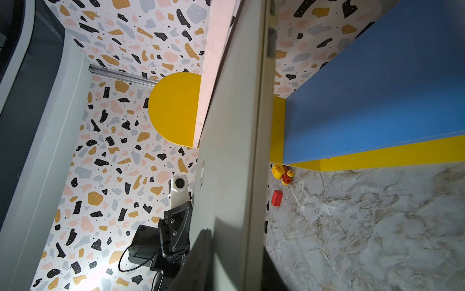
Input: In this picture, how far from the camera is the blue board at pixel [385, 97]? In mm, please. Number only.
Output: 239
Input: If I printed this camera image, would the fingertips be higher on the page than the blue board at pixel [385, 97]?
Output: no
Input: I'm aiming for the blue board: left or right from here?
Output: right
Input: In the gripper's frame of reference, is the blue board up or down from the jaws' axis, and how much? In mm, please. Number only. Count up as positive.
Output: 39
